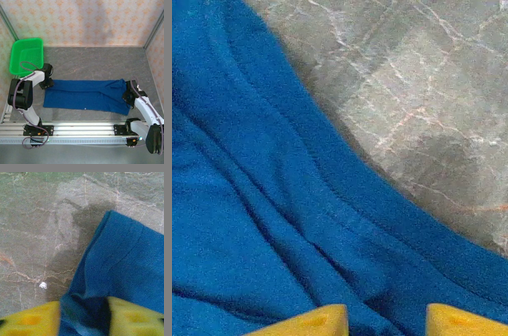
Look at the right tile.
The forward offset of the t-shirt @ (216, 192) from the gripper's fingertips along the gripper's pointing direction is 5.4 cm.
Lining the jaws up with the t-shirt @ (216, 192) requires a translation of 7.1 cm to the left and 1.5 cm up.
